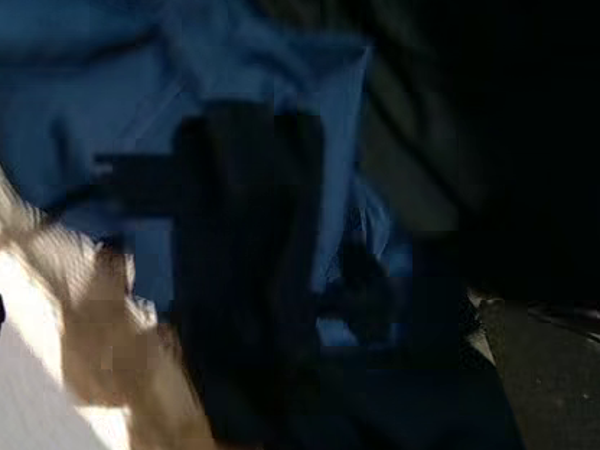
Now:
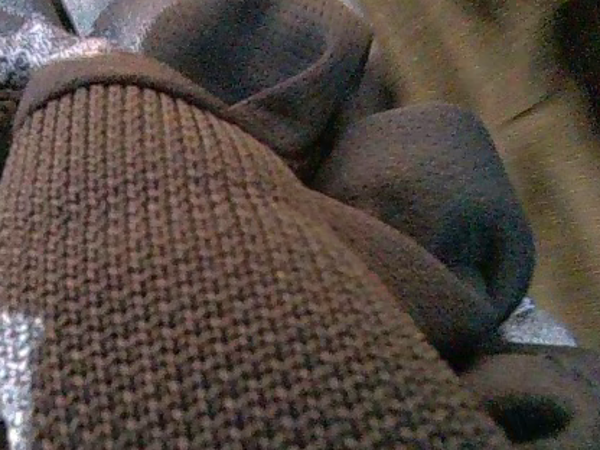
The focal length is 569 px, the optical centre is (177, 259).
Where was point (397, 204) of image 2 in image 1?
[271, 65]
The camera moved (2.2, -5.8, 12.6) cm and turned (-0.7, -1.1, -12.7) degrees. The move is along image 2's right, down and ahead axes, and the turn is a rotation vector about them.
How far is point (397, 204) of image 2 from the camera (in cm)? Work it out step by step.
Same point in image 1: (271, 65)
Lens distortion: small
With the camera's turn undone = (271, 65) rotated by (0.7, 1.1, 12.7) degrees = (324, 83)
Parallax in y = 83 − 204 = -121 px
Pixels from centre = 83 − 259 = -176 px
Depth = (focal length × move down − pixels from centre × move ahead) ÷ parallax = (569 × (-5.8) − (-176) × 12.6) ÷ (-121) = (-3300.2 − (-2217.6)) ÷ (-121) = -1082.6 ÷ (-121) = 8.9 cm
